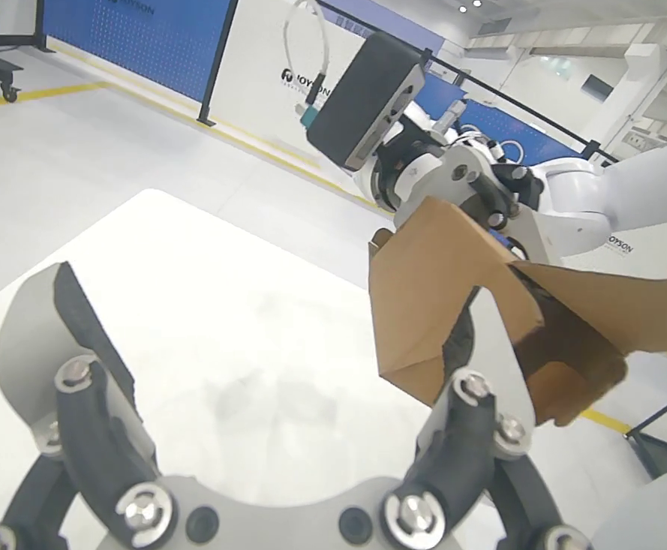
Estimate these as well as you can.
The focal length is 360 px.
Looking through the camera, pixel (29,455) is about 25.7 centimetres away.
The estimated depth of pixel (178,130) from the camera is 254.6 centimetres.
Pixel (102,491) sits 5.6 centimetres from the camera.
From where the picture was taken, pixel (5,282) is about 97.8 centimetres away.
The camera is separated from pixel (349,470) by 41.5 centimetres.
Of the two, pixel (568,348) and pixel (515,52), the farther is pixel (515,52).
